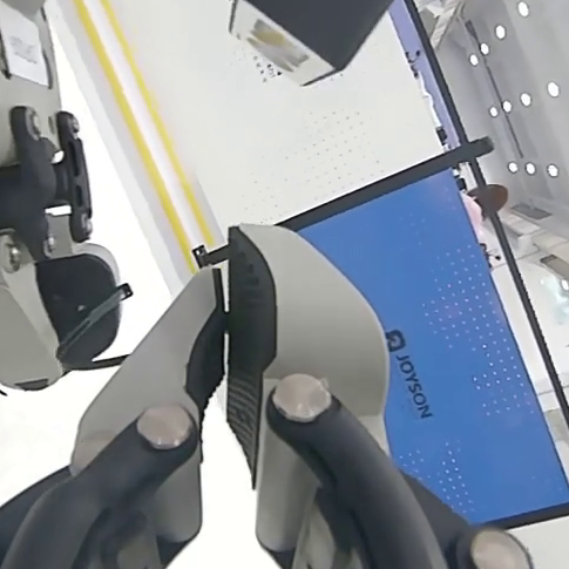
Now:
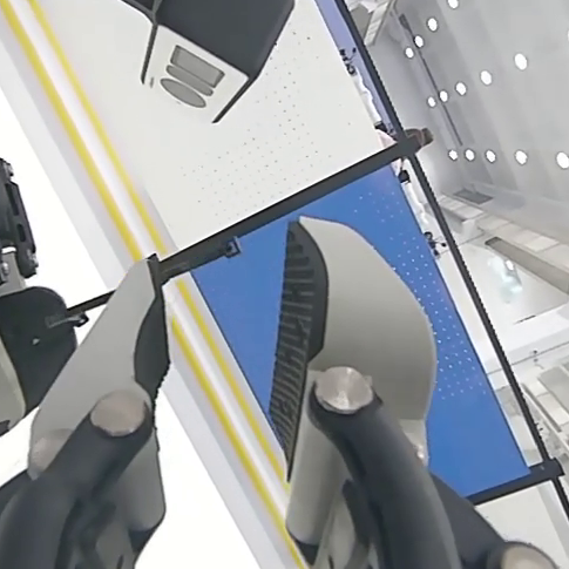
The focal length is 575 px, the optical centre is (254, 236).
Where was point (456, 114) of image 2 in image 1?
[519, 125]
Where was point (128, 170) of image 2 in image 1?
[182, 159]
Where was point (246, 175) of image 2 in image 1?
[299, 171]
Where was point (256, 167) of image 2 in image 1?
[309, 163]
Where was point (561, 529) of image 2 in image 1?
out of view
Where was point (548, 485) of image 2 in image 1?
out of view
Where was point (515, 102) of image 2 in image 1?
out of view
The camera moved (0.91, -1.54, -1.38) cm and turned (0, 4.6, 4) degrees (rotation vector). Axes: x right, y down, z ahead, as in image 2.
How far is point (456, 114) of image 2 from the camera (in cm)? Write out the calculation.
Match in image 1: (519, 125)
Lens distortion: small
With the camera's turn undone = (519, 125) rotated by (0, -4.6, -4) degrees = (457, 113)
Shift in x = 457 - 456 = 1 px, too small to triangulate
Depth by eye: about 829.6 cm
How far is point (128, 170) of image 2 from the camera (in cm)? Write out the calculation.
Match in image 1: (182, 159)
Lens distortion: small
With the camera's turn undone = (182, 159) rotated by (0, -4.6, -4) degrees = (129, 165)
Shift in y = 165 - 170 = -5 px, too small to triangulate
Depth by eye: about 195.0 cm
